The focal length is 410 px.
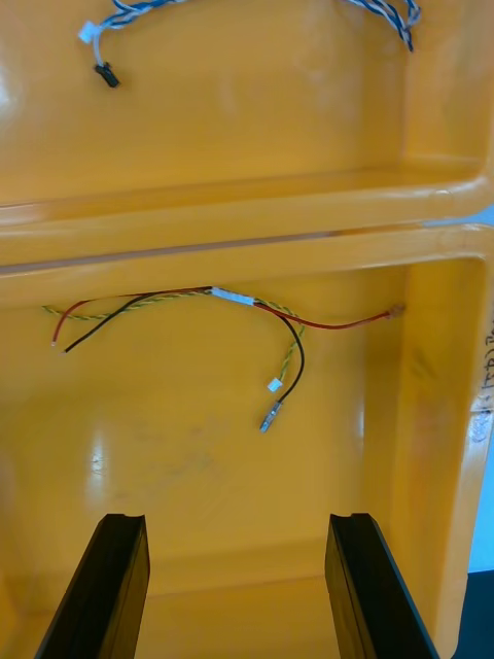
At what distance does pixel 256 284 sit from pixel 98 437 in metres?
0.144

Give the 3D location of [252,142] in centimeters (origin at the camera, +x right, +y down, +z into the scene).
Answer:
(0.7, -9.5, 20.6)

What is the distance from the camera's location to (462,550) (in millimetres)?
238

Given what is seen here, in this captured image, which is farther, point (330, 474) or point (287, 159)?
point (330, 474)

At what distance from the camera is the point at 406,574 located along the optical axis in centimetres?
29.7

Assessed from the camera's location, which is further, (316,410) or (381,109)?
(316,410)

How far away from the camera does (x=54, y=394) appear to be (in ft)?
0.827

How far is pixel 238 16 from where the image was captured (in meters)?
0.186

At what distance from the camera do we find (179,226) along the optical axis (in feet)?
0.519

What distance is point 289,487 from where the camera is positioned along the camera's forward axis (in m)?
0.292

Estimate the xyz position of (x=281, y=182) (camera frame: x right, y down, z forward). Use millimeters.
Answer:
(22, -76, 210)

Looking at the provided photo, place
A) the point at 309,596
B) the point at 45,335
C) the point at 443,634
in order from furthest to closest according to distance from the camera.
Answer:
1. the point at 309,596
2. the point at 443,634
3. the point at 45,335

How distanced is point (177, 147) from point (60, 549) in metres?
0.292

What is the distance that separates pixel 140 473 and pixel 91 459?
0.034 meters

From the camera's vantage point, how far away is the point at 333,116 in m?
0.205

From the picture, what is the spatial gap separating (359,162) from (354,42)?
0.054m

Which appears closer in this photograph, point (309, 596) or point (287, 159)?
point (287, 159)

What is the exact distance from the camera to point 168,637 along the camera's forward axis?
30.0cm

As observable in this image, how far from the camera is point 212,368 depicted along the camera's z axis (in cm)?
25.3

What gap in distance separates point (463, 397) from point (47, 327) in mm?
230

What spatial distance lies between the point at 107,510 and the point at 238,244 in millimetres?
227

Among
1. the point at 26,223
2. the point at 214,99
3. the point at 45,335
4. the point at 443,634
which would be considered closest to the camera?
the point at 26,223

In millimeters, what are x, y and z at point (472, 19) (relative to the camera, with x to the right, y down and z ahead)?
(92, -121, 157)
